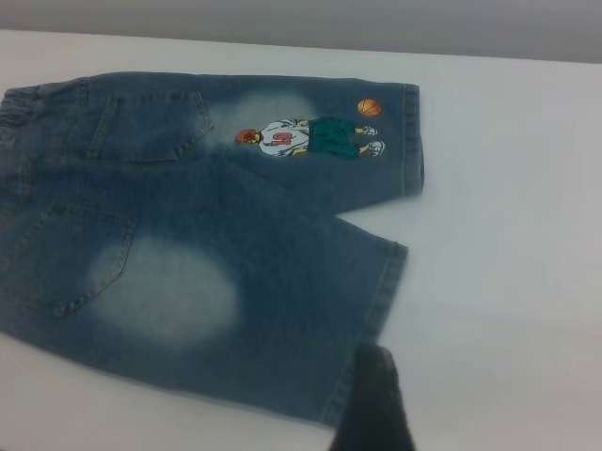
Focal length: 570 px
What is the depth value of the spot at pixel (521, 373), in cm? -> Its depth is about 44.2cm.
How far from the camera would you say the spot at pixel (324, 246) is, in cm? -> Around 53.4cm.
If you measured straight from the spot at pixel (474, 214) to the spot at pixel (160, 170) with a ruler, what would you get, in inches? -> I get 12.8in.
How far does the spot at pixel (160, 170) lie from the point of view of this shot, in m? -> Close to 0.615m.
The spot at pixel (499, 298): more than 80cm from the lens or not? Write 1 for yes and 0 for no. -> 0
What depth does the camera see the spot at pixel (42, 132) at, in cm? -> Roughly 67.7cm from the viewpoint.
